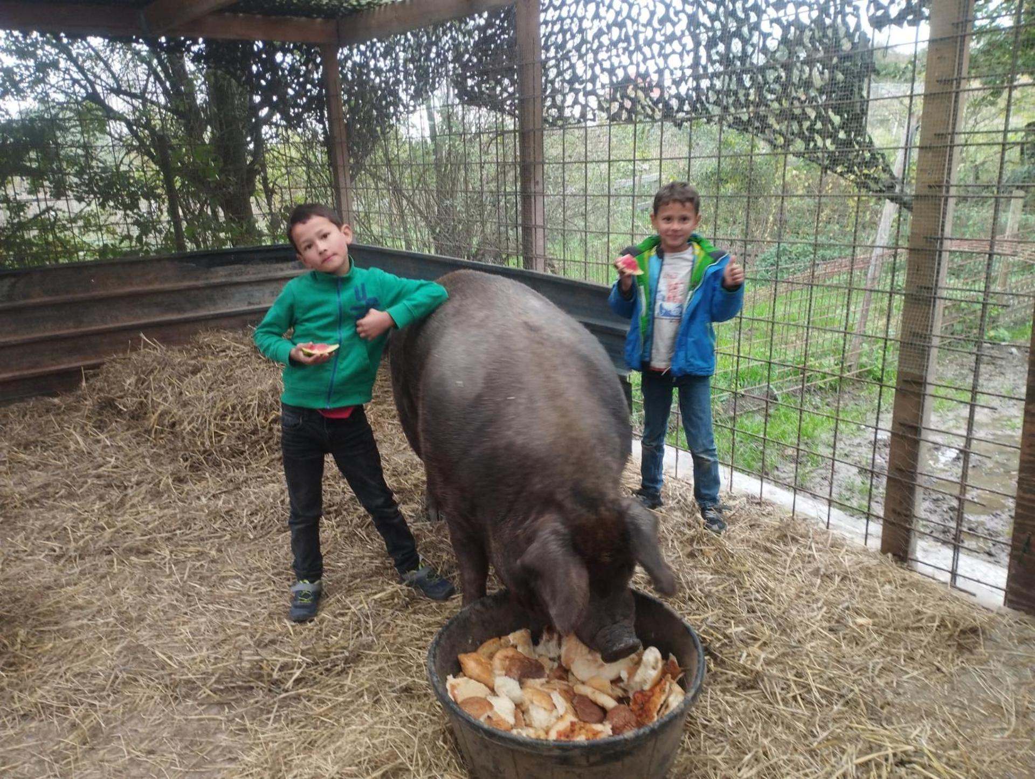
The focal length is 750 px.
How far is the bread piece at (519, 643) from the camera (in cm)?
277.7
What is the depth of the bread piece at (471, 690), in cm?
248.8
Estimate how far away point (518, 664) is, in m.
2.666
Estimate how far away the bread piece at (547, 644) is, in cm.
274.8
